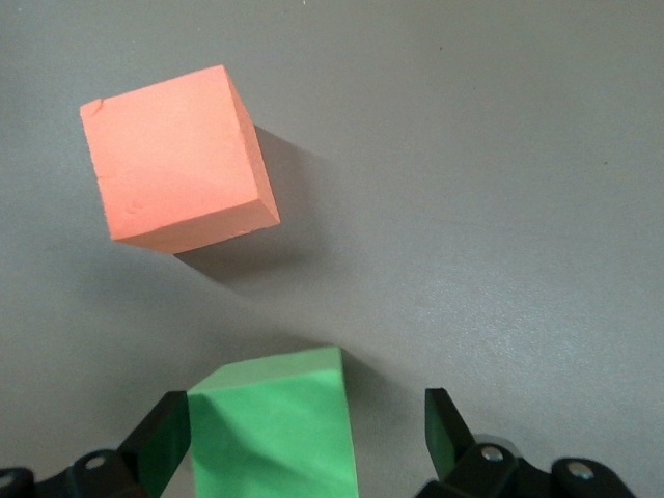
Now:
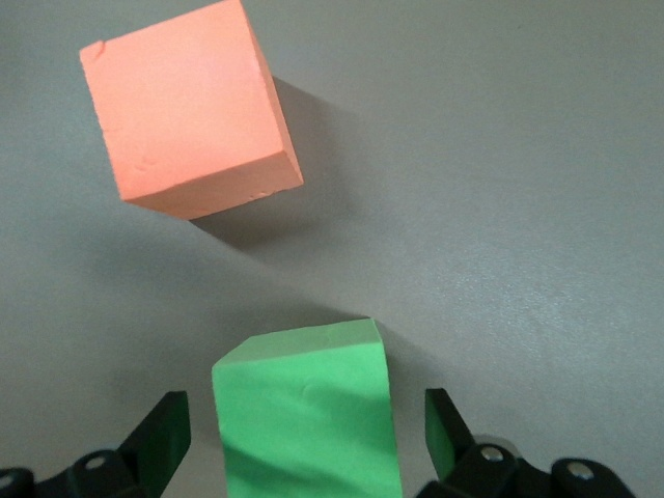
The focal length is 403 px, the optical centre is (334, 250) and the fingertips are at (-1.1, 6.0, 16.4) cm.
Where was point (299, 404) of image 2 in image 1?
[266, 422]
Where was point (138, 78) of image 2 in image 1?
[131, 132]
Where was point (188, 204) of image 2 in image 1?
[172, 241]
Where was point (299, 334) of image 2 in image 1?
[269, 362]
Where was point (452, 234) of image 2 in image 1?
[415, 272]
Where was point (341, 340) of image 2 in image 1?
[307, 368]
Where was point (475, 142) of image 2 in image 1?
[436, 188]
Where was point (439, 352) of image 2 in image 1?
[402, 380]
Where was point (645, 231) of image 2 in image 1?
[587, 271]
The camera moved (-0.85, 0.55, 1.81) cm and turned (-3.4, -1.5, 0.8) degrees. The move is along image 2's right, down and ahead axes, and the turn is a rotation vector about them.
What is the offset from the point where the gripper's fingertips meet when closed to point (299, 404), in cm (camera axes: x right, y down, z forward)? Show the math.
In image 1: (266, 422)
Lens distortion: small
Without the rotation = (266, 422) rotated by (3.4, 1.5, -0.8) degrees = (280, 395)
Parallax in x = 280 - 299 = -19 px
Pixels from centre = 280 - 334 = -54 px
Depth = (focal length * move right - pixels from centre * move ahead) / parallax = (403 * (-0.85) - (-54) * 1.81) / (-19) = (-342.55 - (-97.74)) / (-19) = -244.81 / (-19) = 12.9 cm
Right of the camera = (x - centre x) * depth / focal length = (299 - 334) * 12.9 / 403 = -1.1 cm
Down from the camera = (y - centre y) * depth / focal length = (404 - 250) * 12.9 / 403 = 4.9 cm
Offset = (right, down, depth) - fingertips = (-1.1, 4.9, 12.9) - (-1.1, 6.0, 16.4) = (0.0, -1.1, -3.5) cm
Between the fingers? maybe
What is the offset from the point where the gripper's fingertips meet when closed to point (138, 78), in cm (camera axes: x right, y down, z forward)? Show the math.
In image 1: (131, 132)
Lens distortion: small
Without the rotation = (131, 132) rotated by (3.4, 1.5, -0.8) degrees = (139, 110)
Parallax in y = 110 - 78 = 32 px
Pixels from centre = 110 - 250 = -140 px
Depth = (focal length * move down - pixels from centre * move ahead) / parallax = (403 * 0.55 - (-140) * 1.81) / 32 = (221.65 - (-253.4)) / 32 = 475.05 / 32 = 14.8 cm
Right of the camera = (x - centre x) * depth / focal length = (138 - 334) * 14.8 / 403 = -7.2 cm
Down from the camera = (y - centre y) * depth / focal length = (78 - 250) * 14.8 / 403 = -6.3 cm
Offset = (right, down, depth) - fingertips = (-7.2, -6.3, 14.8) - (-1.1, 6.0, 16.4) = (-6.1, -12.3, -1.6) cm
Between the fingers? no
